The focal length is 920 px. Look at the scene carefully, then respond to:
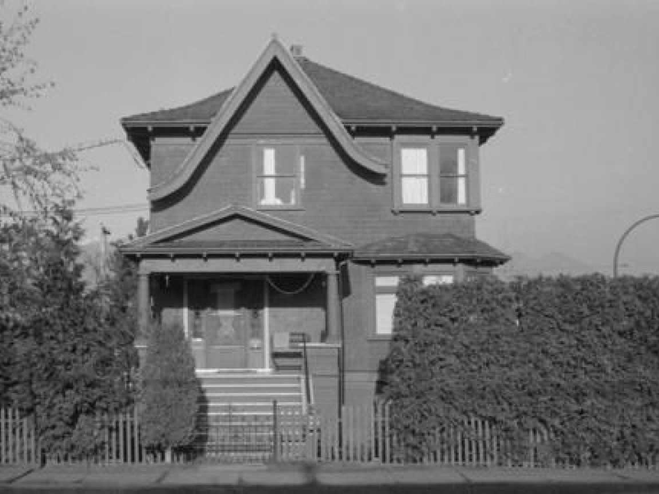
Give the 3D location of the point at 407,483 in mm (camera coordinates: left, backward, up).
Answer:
(-1262, -14937, -3836)

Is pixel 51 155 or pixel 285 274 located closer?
pixel 51 155

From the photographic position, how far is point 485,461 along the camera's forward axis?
17123mm

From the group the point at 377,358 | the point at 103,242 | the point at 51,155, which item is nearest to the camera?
the point at 51,155

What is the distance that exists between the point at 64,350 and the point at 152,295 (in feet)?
28.4

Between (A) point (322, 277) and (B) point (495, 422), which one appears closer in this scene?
(B) point (495, 422)

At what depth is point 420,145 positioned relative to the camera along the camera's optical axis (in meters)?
26.2

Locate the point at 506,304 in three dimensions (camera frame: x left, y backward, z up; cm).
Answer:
(-330, -1720, -108)

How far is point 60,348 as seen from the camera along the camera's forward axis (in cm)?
1632

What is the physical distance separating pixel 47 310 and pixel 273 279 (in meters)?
9.36

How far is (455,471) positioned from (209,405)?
6.31 meters

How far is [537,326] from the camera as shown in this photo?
17107mm

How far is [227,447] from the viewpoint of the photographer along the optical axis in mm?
18064

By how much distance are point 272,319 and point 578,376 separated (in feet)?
33.2

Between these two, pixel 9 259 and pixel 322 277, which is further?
pixel 322 277

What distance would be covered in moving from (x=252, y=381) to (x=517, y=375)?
756cm

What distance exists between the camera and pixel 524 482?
15146 mm

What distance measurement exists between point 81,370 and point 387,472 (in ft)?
18.6

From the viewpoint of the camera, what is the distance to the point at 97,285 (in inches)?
744

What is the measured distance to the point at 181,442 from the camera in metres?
16.7

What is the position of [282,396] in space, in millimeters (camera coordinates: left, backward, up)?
(1105, -21751, -3525)

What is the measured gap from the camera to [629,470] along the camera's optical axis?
16887 mm

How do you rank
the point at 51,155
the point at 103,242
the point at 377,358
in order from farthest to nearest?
the point at 103,242 > the point at 377,358 > the point at 51,155
